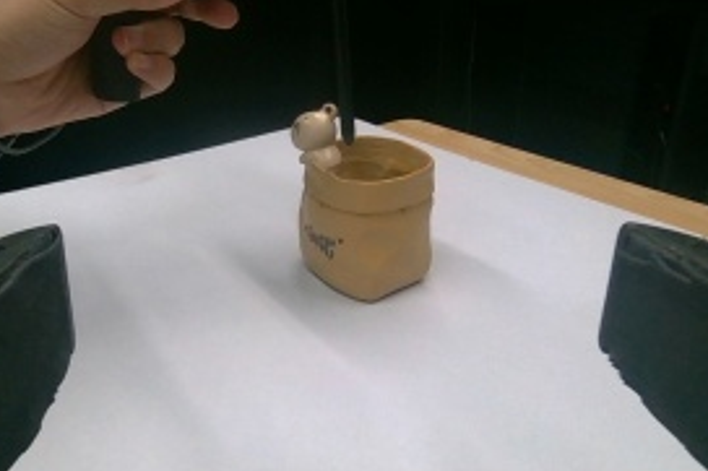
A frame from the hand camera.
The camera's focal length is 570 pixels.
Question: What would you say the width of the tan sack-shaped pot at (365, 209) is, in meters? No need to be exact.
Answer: about 0.07 meters

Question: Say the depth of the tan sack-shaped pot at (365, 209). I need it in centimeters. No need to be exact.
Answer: about 31 centimeters

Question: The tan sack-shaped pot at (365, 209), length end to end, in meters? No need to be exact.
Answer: about 0.11 meters

